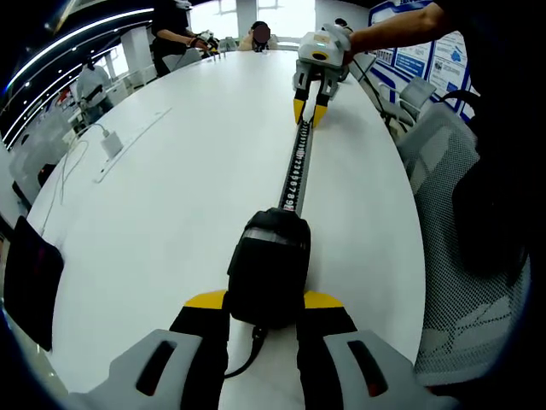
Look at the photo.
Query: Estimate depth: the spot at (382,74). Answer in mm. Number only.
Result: 2330
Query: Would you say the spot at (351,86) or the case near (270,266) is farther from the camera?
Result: spot at (351,86)
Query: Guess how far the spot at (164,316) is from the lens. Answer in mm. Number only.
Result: 144
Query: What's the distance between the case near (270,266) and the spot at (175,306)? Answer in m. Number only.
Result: 0.137
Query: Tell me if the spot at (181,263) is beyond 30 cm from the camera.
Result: nope
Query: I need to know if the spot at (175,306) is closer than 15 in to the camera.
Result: yep
